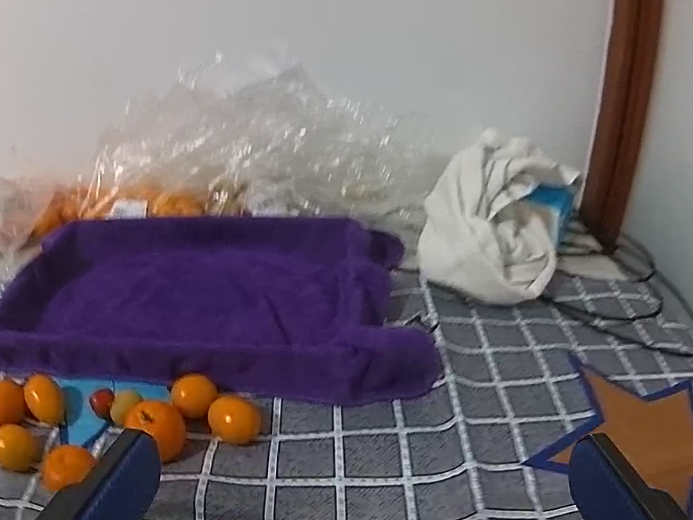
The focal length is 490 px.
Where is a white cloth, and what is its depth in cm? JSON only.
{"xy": [488, 245], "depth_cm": 41.8}
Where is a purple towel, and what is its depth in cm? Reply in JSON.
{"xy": [261, 305], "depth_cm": 42.3}
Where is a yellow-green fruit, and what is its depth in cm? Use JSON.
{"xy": [126, 398], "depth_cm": 30.6}
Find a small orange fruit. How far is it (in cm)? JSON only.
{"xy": [235, 419], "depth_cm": 30.2}
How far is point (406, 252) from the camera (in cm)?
51.1
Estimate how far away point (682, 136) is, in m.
0.486
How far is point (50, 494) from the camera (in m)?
0.251
